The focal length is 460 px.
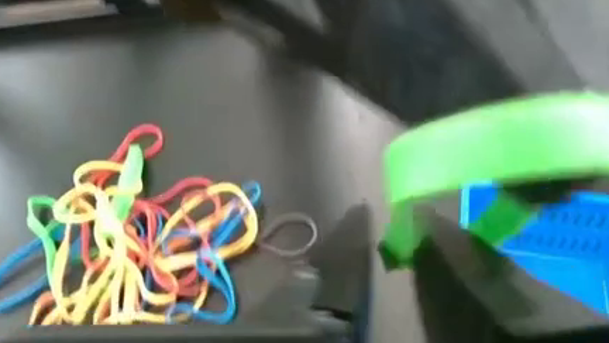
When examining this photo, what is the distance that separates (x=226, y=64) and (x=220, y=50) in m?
0.022

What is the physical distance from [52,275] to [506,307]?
315mm

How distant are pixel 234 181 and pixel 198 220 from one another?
1.56 inches

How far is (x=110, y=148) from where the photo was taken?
379 millimetres

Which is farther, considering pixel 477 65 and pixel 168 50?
pixel 168 50

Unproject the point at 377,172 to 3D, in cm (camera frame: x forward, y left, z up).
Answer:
(33.8, -5.4, -0.1)

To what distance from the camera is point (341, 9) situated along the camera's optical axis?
66 millimetres

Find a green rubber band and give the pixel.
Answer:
(513, 150)

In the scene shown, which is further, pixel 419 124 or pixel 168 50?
pixel 168 50

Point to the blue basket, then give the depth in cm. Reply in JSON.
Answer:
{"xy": [571, 247], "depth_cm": 27.7}

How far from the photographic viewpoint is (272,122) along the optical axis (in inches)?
14.82

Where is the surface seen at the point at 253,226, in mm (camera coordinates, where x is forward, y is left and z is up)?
(316, 34, -37)

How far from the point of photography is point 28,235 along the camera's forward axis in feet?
1.127

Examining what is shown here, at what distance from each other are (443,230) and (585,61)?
44 millimetres

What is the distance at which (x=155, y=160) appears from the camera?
0.368 meters

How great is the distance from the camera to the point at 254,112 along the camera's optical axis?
385 mm

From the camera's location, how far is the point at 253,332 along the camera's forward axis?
0.037 metres

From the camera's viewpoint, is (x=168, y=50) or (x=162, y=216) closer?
(x=162, y=216)

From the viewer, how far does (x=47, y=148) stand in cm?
38.7
